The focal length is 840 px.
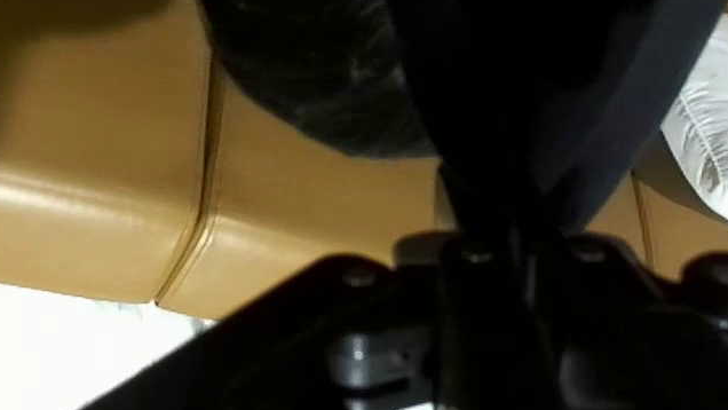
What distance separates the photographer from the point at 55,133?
66.9 centimetres

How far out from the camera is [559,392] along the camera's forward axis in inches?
3.67

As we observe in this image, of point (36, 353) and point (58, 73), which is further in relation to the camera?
point (36, 353)

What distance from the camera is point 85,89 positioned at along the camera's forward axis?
0.695m

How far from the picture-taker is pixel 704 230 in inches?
45.69

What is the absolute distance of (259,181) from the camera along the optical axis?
2.535ft

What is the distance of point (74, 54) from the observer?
0.699 m

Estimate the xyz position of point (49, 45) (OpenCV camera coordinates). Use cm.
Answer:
(-26.3, -13.4, 68.7)

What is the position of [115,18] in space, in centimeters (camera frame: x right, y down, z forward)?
(-22.3, -16.7, 73.6)

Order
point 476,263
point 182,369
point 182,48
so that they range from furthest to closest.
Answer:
point 182,48, point 476,263, point 182,369

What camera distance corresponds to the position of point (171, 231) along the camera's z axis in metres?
0.731

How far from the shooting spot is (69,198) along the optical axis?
0.674 meters

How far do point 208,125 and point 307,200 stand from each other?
0.379ft

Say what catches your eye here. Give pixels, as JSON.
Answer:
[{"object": "hood", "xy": [665, 16]}]

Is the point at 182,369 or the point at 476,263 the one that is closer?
the point at 182,369

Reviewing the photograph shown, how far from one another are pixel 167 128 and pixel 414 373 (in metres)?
0.639

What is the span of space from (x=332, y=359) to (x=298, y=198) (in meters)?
0.676

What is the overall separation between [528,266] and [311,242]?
0.651m
